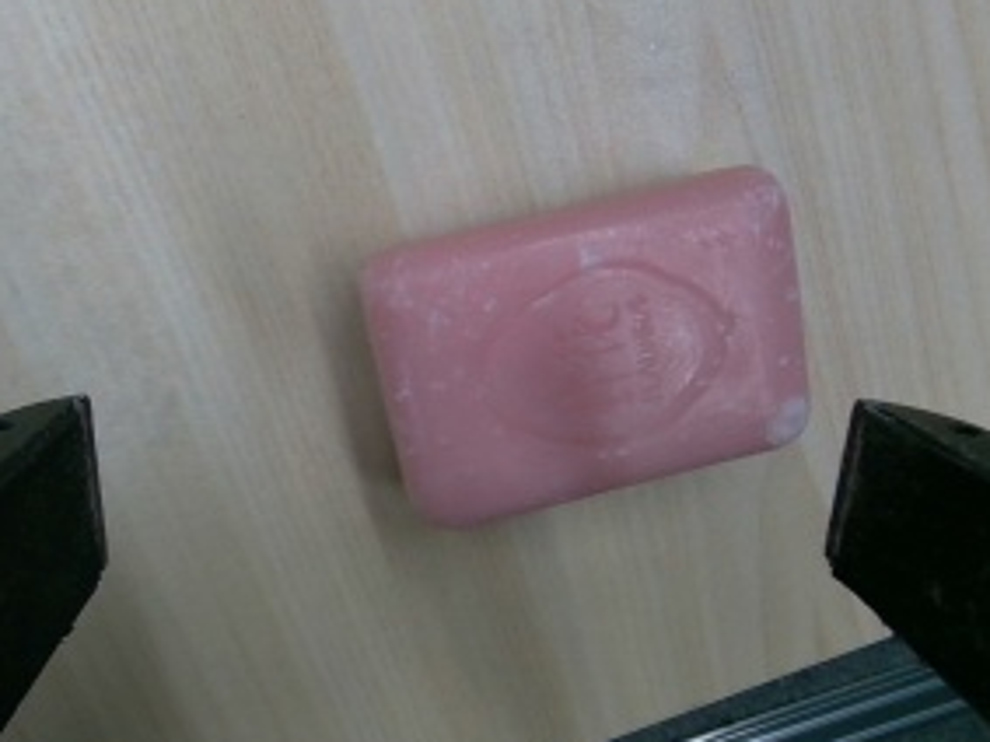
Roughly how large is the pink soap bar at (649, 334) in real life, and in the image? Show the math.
Actual span ≈ 7.4 cm
Edges: (387, 396), (799, 300)
Span in the image = √((799 - 387)² + (396 - 300)²) = 423 px
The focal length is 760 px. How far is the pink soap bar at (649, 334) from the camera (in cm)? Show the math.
Distance from the camera = focal length × actual span / span in the image = 760 × 7.4 / 423 = 13.3 cm
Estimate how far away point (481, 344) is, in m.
0.13
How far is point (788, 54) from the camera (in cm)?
15.1
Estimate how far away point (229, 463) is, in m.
0.16
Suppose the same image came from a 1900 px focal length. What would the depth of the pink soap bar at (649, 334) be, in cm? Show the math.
Distance from the camera = focal length × actual span / span in the image = 1900 × 7.4 / 423 = 33.2 cm
